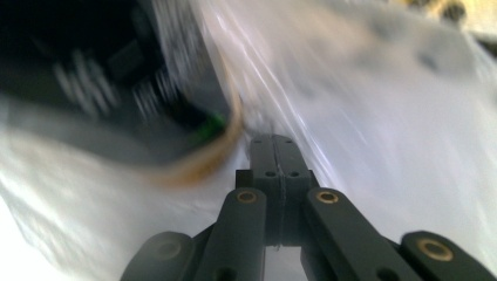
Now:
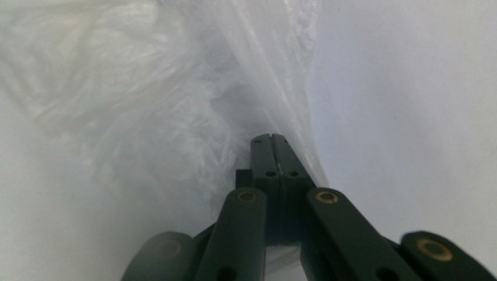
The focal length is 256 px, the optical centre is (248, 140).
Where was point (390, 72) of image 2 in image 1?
out of view
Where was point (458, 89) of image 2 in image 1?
out of view
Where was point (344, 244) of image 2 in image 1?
on the gripper
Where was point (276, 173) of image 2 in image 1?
on the gripper
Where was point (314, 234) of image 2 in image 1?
on the gripper
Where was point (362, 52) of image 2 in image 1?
out of view
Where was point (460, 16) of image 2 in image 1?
out of view
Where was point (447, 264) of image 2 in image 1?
on the gripper
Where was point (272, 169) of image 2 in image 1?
on the gripper
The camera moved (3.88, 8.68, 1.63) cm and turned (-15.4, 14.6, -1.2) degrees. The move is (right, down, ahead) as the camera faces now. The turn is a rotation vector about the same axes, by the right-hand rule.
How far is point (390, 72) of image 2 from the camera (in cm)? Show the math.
Same point in image 1: out of view, so can't triangulate
Depth: about 12.6 cm
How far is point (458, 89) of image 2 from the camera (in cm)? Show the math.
Same point in image 1: out of view, so can't triangulate
Depth: about 13.4 cm
